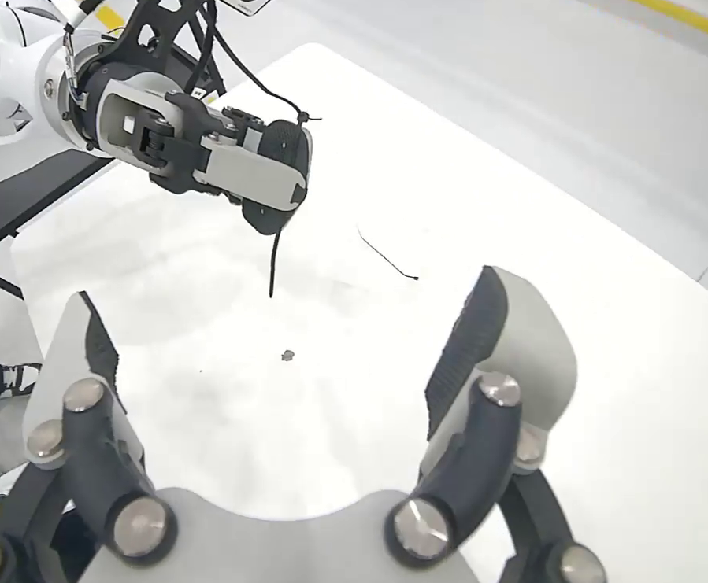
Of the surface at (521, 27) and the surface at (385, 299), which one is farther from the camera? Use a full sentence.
Depth comparison of the surface at (385, 299) and the surface at (521, 27): the farther is the surface at (521, 27).
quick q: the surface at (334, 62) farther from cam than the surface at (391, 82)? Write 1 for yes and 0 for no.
0
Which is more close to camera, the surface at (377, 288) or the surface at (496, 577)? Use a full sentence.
Between the surface at (377, 288) and the surface at (496, 577), the one that comes first in depth is the surface at (496, 577).
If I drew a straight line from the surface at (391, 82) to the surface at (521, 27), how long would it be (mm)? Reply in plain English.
Straight-line distance, the surface at (391, 82) to the surface at (521, 27): 571 mm.
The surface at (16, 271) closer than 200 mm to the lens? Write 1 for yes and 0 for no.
0
